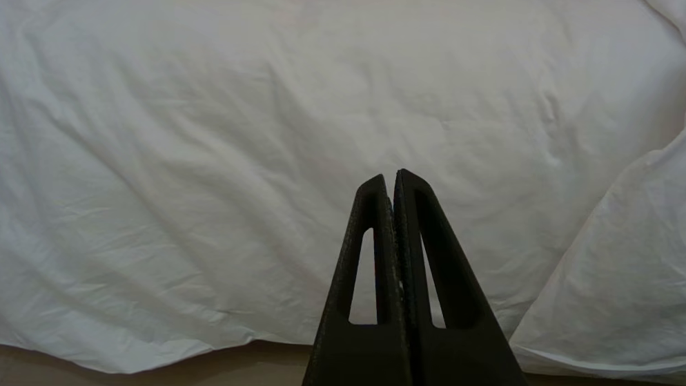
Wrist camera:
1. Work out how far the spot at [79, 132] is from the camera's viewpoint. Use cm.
About 51 cm
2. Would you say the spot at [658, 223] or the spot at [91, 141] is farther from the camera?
The spot at [91, 141]
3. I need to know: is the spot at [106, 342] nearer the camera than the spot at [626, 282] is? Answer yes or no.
No
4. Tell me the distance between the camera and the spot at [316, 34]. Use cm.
About 52 cm
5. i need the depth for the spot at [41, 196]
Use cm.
About 52 cm
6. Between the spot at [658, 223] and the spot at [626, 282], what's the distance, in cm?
About 7 cm
